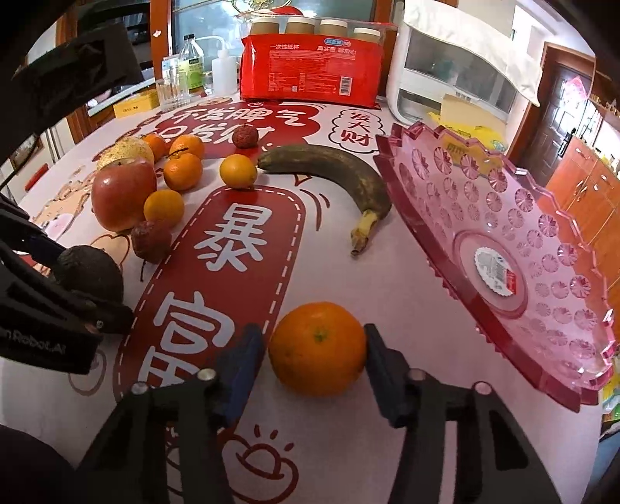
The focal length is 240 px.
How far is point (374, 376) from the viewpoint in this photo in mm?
90

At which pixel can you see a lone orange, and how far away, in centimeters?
[318,347], 9.2 centimeters

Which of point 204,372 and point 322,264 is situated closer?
point 204,372

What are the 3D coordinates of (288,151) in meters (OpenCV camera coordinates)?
(-0.021, -0.109, 0.206)

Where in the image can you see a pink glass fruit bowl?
(504, 240)

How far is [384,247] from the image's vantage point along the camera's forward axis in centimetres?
17.5

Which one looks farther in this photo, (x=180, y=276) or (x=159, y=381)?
(x=180, y=276)

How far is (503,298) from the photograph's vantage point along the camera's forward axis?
150 mm

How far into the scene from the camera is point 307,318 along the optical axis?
100 mm

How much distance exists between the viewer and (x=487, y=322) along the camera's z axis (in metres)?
0.065

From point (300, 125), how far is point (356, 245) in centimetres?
24.9

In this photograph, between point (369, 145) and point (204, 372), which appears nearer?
point (204, 372)

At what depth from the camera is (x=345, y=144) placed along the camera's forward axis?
27.8 cm

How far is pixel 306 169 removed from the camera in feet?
0.703

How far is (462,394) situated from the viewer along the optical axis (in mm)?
65

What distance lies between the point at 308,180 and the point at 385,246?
0.100m

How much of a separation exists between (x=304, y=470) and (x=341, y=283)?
115 mm

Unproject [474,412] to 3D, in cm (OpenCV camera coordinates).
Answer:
(5.4, 4.8, 5.3)

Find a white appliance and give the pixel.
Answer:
[457,70]

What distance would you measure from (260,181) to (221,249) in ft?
0.288
